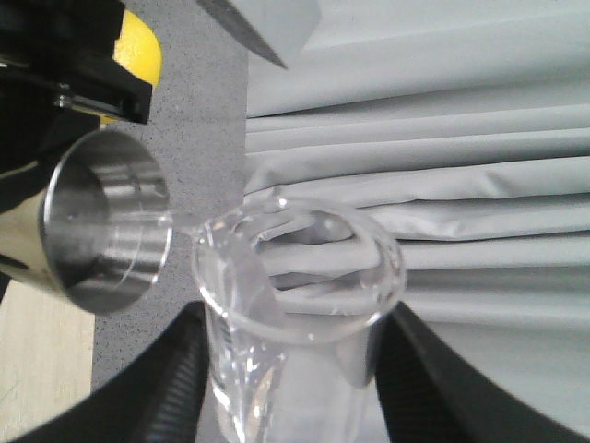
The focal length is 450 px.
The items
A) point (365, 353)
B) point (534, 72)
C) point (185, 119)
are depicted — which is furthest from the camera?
point (534, 72)

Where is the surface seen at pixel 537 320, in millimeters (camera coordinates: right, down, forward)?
(287, 130, 546)

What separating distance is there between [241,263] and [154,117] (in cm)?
37.9

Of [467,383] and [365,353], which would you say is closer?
[467,383]

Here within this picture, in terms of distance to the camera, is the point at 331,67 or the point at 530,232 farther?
the point at 331,67

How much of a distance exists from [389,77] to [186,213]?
34.0cm

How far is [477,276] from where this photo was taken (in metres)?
0.583

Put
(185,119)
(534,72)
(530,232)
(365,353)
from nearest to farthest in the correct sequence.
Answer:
(365,353), (185,119), (530,232), (534,72)

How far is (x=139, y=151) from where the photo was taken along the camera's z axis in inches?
4.47

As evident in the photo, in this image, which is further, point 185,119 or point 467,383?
point 185,119

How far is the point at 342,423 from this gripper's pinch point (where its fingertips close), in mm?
25

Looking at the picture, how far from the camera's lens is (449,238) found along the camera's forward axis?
578 mm

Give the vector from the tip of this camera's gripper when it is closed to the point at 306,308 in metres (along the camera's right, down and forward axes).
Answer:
(0.002, -0.003, 0.019)

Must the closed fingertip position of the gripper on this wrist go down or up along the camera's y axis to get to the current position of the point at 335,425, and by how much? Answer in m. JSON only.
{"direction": "down", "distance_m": 0.024}

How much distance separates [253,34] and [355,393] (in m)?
0.089

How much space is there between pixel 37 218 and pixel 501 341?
2.032 ft

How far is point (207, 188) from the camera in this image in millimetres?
569

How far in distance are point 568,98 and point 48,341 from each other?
635 millimetres

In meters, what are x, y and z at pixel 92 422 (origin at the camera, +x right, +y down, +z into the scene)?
(-0.030, 0.031, 0.066)

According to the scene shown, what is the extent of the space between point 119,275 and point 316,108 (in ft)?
1.970

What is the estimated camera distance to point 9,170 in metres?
0.103

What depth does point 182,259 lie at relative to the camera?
510 mm

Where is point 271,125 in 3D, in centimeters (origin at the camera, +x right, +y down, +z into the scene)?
(-4.1, -13.1, 68.8)

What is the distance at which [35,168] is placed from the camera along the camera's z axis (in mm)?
95

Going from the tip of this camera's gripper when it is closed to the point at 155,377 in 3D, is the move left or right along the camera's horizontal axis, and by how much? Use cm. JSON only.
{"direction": "left", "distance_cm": 2.6}

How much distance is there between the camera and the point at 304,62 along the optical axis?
2.219 ft

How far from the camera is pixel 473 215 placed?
585mm
